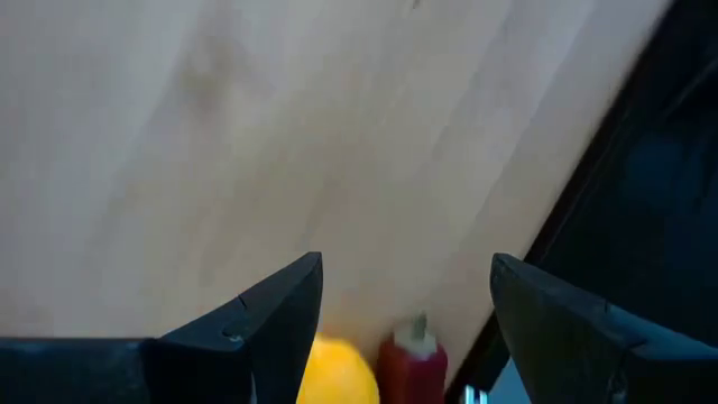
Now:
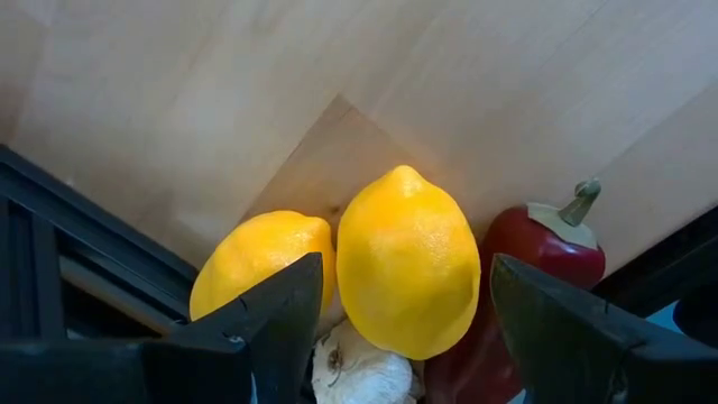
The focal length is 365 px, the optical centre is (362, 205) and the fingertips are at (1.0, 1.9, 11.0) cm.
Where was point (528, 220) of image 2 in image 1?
[394, 347]
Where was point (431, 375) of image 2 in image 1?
out of view
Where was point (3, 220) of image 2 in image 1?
out of view
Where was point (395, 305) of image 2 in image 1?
out of view
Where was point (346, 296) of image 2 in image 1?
out of view
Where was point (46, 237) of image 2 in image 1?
out of view
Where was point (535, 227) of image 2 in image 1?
[399, 351]
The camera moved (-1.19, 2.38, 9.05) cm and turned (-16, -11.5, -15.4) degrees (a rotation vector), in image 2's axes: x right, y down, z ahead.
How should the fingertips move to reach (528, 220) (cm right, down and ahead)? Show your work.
Match in image 1: (394, 347)
Lens distortion: small
Corrected for the turn = (394, 347) rotated by (16, 11.5, 15.4) degrees = (440, 255)
Parallax in x = 440 - 528 = -88 px
Pixels from centre = 440 - 362 = 78 px
Depth = (focal length × move right - pixels from centre × move ahead) / parallax = (365 × (-1.19) - 78 × 9.05) / (-88) = (-434.35 - 705.9) / (-88) = -1140.25 / (-88) = 13.0 cm
Right of the camera = (x - centre x) × depth / focal length = (528 - 362) × 13.0 / 365 = 5.9 cm
Down from the camera = (y - centre y) × depth / focal length = (220 - 205) × 13.0 / 365 = 0.5 cm
Offset = (right, down, depth) - fingertips = (5.9, 0.5, 13.0) - (1.0, 1.9, 11.0) = (4.9, -1.4, 2.0) cm
Between the fingers? no
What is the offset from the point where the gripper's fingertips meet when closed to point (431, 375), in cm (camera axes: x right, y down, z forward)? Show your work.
Match in image 1: out of view, so can't triangulate
Estimated depth ≈ 18.1 cm
Right of the camera = (x - centre x) × depth / focal length = (431 - 362) × 18.1 / 365 = 3.4 cm
Down from the camera = (y - centre y) × depth / focal length = (375 - 205) × 18.1 / 365 = 8.4 cm
Offset = (right, down, depth) - fingertips = (3.4, 8.4, 18.1) - (1.0, 1.9, 11.0) = (2.4, 6.5, 7.1) cm
Between the fingers? no
